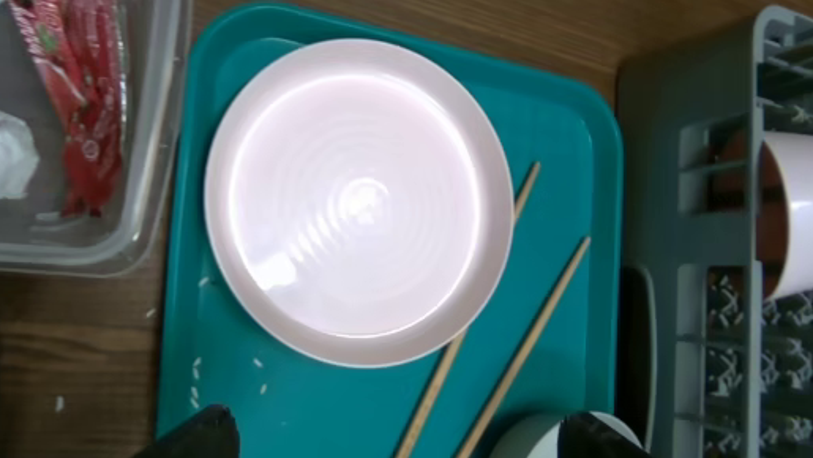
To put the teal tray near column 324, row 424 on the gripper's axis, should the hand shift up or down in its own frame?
down
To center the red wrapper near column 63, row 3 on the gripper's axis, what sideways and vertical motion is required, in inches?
left: 6 in / up: 3 in
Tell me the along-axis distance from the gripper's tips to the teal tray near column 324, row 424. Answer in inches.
6 in
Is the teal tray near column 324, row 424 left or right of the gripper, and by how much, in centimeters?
left: 4 cm
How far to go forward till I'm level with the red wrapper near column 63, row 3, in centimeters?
18 cm
